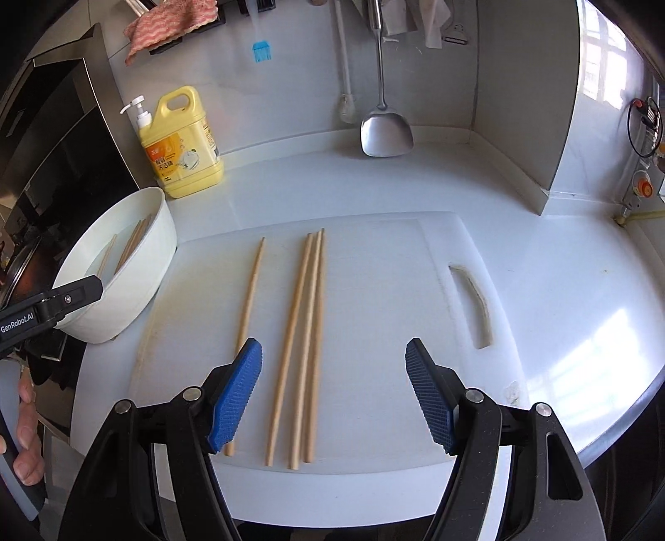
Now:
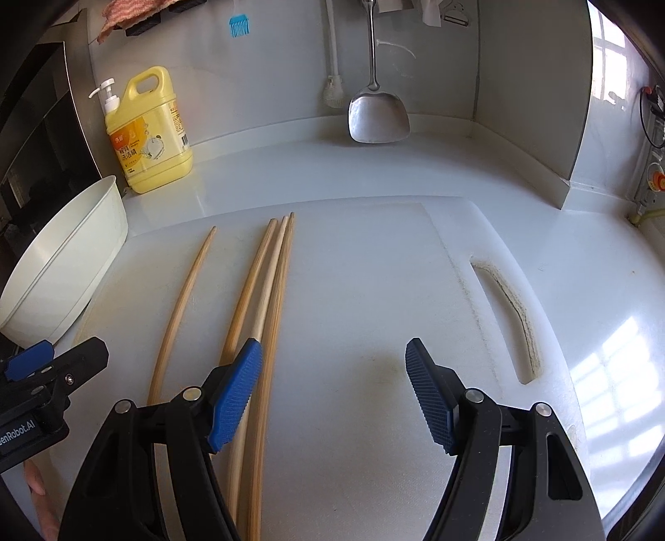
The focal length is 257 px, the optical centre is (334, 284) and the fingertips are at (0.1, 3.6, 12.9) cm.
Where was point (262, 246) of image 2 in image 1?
[305, 256]
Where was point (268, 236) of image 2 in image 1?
[308, 249]
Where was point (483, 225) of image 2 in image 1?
[464, 236]
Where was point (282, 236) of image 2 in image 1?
[318, 249]
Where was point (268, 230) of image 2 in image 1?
[307, 243]
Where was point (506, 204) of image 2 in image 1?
[489, 214]
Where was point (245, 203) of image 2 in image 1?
[282, 216]
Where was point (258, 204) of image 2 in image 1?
[292, 217]
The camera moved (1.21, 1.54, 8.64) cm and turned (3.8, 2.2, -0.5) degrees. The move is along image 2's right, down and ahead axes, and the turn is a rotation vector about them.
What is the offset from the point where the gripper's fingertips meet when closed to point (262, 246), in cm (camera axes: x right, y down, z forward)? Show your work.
In image 1: (305, 256)
Lens distortion: too large to triangulate
Depth by eye ~ 18.1 cm
Right of the camera ~ -5.3 cm
Down from the camera ~ -2.7 cm
Offset = (right, down, depth) - fingertips = (-5.3, -2.7, 18.1) - (0.1, 3.6, 12.9) = (-5.4, -6.3, 5.2) cm
Between the fingers? no
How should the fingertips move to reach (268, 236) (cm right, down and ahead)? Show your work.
In image 1: (308, 249)
Lens distortion: too large to triangulate
Depth by eye ~ 18.9 cm
Right of the camera ~ -5.0 cm
Down from the camera ~ -3.6 cm
Offset = (right, down, depth) - fingertips = (-5.0, -3.6, 18.9) - (0.1, 3.6, 12.9) = (-5.1, -7.2, 6.0) cm
Between the fingers? no
